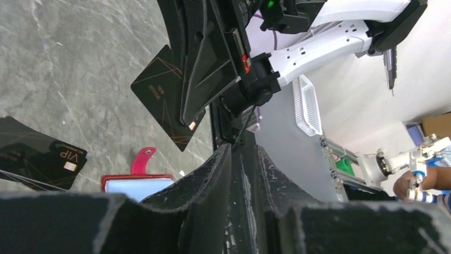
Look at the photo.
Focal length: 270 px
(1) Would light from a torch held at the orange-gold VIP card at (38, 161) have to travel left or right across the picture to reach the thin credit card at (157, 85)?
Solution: Right
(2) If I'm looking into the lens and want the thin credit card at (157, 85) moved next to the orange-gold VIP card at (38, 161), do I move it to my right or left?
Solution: Right
